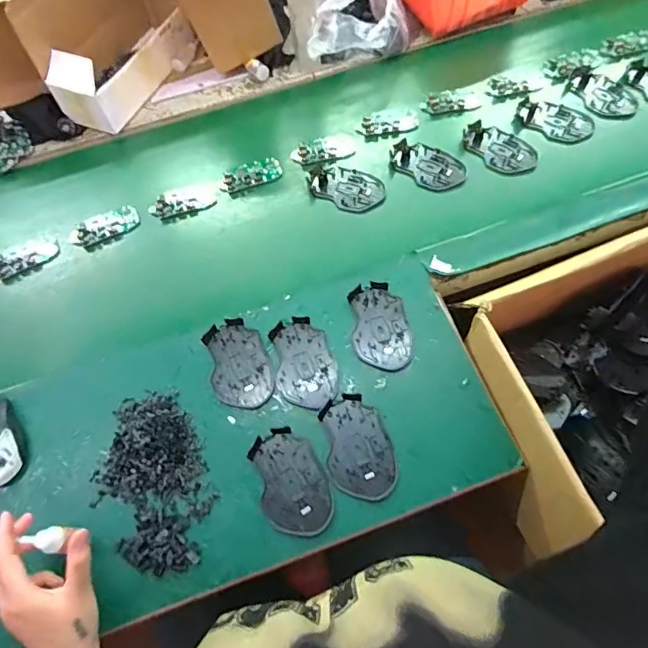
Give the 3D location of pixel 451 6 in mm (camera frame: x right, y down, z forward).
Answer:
(210, -526, 764)

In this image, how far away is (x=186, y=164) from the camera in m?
0.753

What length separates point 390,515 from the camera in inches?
19.13

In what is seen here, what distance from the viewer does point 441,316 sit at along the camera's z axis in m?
0.593

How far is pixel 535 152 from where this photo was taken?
0.704 meters

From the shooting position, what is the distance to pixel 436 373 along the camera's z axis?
0.554m

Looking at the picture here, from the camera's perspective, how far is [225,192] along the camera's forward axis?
706 mm

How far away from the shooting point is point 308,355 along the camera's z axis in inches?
22.69

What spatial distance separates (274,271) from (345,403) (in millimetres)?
217

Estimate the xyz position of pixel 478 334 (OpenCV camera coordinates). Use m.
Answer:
(0.181, 0.013, 0.544)

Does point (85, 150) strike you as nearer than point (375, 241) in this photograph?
No

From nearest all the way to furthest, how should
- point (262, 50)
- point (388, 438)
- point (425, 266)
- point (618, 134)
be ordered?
point (388, 438), point (425, 266), point (618, 134), point (262, 50)

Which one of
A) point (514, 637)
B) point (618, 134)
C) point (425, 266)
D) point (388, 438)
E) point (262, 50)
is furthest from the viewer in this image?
point (262, 50)

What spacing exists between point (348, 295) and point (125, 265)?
1.098 feet

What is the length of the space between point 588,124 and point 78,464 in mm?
869

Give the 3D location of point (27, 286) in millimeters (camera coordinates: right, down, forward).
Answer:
(-427, -54, 666)

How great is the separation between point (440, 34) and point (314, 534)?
0.835m

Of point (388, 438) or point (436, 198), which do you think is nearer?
point (388, 438)

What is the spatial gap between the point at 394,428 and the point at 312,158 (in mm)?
438

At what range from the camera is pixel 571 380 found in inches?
23.48

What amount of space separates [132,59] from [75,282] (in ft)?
1.271

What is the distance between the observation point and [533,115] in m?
0.742

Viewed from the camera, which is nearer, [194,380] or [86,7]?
[194,380]
